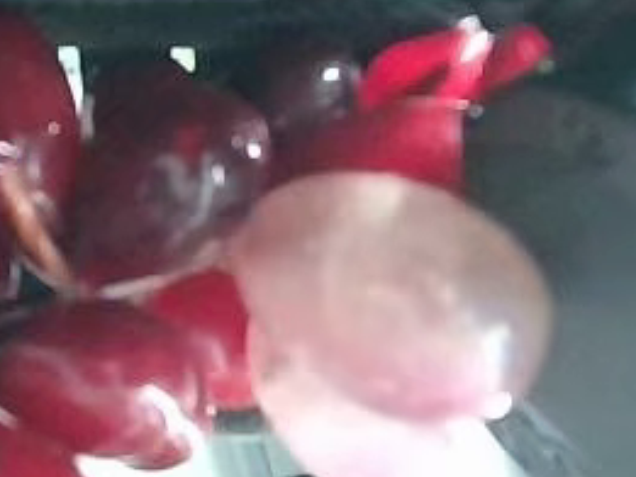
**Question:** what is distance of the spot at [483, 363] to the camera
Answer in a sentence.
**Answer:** It's roughly 7.9 centimetres from the lens.

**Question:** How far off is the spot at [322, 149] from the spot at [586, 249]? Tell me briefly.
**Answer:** About 3.3 centimetres, straight-line.

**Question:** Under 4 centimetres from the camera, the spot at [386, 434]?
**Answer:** nope

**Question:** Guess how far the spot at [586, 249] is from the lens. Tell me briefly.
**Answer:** Roughly 7.2 centimetres.

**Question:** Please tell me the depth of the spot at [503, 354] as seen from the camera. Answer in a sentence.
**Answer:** The camera is 7.6 centimetres from the spot at [503, 354].

